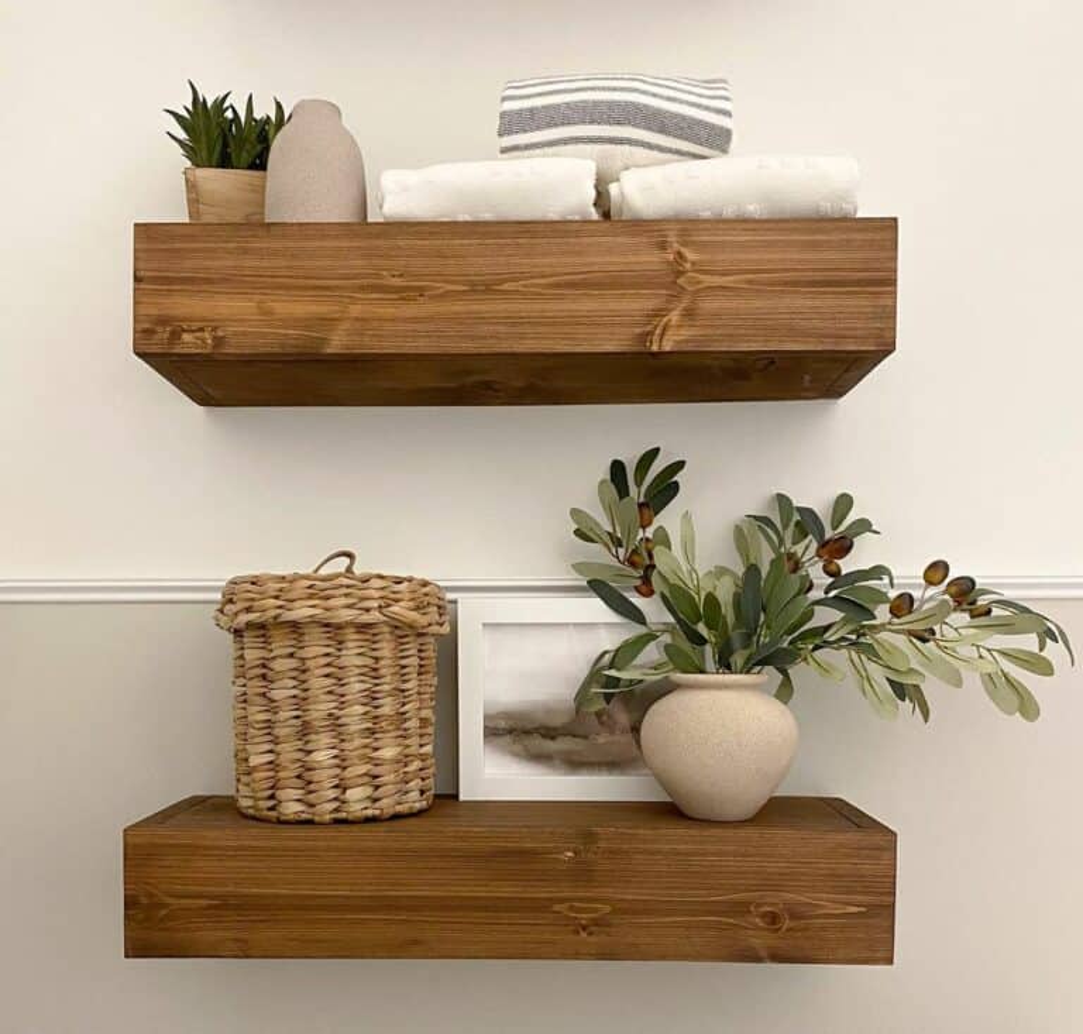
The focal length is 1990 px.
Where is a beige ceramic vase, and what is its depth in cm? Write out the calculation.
Position in the image: (719, 745)
Opposite edges: (646, 715), (787, 770)
Size in the image = √((787 − 646)² + (770 − 715)²) = 151 px
Physical size ≈ 12.7 cm
Distance from the camera = focal length × physical size / size in the image = 1990 × 12.7 / 151 = 167.4 cm
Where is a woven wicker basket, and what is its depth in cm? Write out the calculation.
Position in the image: (333, 691)
Opposite edges: (333, 553), (333, 818)
Size in the image = 818 − 553 = 265 px
Physical size ≈ 22.3 cm
Distance from the camera = focal length × physical size / size in the image = 1990 × 22.3 / 265 = 167.5 cm
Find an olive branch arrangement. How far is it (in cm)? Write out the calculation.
Position in the image: (791, 604)
Opposite edges: (576, 566), (1071, 659)
Size in the image = √((1071 − 576)² + (659 − 566)²) = 504 px
Physical size ≈ 44.3 cm
Distance from the camera = focal length × physical size / size in the image = 1990 × 44.3 / 504 = 174.9 cm
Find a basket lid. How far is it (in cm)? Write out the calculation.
Position in the image: (333, 600)
Opposite edges: (223, 597), (446, 600)
Size in the image = √((446 − 223)² + (600 − 597)²) = 223 px
Physical size ≈ 18.7 cm
Distance from the camera = focal length × physical size / size in the image = 1990 × 18.7 / 223 = 166.9 cm
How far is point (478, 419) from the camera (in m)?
1.875
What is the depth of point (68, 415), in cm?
188.6
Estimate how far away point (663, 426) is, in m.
1.871
